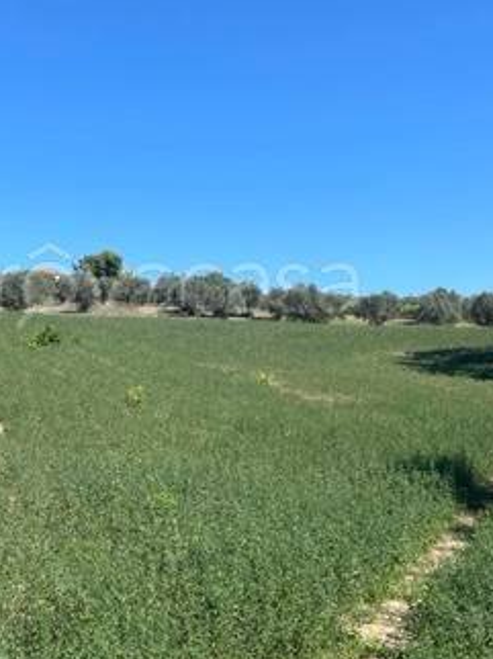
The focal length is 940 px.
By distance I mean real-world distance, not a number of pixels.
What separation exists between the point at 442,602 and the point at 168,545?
10.2 ft

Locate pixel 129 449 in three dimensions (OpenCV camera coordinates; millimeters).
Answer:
(-2292, 2340, 18413)

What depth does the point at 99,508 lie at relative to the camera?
513 inches

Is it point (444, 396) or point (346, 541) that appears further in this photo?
point (444, 396)

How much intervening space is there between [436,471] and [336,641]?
9.29m

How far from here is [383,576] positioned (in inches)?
466

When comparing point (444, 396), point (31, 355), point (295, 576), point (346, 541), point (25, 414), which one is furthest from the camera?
point (31, 355)

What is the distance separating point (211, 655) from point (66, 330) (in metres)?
53.9

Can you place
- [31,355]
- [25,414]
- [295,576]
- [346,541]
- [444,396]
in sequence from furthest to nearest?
[31,355]
[444,396]
[25,414]
[346,541]
[295,576]

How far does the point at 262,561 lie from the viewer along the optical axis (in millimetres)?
10152

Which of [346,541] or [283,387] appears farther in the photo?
[283,387]

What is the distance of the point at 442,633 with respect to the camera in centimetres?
904

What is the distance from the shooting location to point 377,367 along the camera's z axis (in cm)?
4710

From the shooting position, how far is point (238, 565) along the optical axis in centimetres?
999

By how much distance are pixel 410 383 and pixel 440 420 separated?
12454mm

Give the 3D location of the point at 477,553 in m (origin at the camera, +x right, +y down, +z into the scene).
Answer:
(2.86, 2.79, 12.24)

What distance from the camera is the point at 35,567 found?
984 cm

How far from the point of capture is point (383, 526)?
12916 millimetres

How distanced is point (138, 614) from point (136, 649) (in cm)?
77

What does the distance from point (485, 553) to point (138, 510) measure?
4508 millimetres

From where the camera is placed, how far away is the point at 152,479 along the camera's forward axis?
15.0 metres

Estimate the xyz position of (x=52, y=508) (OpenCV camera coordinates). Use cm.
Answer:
(-271, 249, 1302)

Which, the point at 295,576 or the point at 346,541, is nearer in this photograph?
the point at 295,576
